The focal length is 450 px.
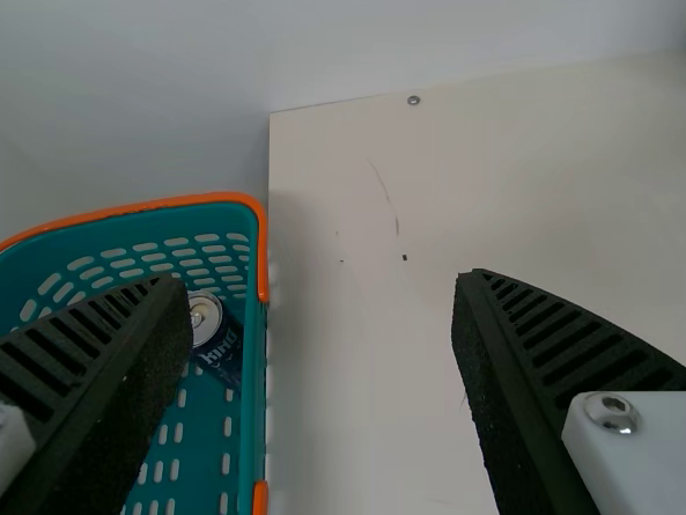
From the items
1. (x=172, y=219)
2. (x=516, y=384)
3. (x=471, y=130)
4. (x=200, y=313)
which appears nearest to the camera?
(x=516, y=384)

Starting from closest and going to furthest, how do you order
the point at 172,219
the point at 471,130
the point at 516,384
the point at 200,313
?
the point at 516,384 < the point at 200,313 < the point at 172,219 < the point at 471,130

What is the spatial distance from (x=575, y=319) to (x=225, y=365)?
0.376 meters

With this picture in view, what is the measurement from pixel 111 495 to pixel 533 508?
6.9cm

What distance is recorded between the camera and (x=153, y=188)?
2.042 ft

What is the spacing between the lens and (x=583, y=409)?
0.067 meters

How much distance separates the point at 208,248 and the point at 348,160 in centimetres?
17.4

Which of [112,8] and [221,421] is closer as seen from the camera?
[112,8]

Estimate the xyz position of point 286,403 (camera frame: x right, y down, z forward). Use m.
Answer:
(-0.045, 0.116, 0.364)

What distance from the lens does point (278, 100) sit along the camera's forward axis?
0.515m

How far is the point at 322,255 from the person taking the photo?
0.426m

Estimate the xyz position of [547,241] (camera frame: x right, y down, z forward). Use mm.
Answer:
(183, -15, 398)

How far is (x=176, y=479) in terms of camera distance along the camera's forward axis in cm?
48.1

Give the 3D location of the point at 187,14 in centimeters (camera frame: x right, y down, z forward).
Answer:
(-14.8, -23.2, 42.4)

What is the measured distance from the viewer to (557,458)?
67 millimetres

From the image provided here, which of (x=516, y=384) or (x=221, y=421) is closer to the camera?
(x=516, y=384)

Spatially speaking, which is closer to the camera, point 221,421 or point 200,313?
point 200,313

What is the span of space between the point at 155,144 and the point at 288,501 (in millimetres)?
435

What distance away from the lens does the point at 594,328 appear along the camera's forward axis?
89 mm

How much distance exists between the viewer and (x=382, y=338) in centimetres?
37.8

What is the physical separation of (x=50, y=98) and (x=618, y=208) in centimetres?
59.3

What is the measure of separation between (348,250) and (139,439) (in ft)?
1.113

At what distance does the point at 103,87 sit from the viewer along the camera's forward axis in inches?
19.06
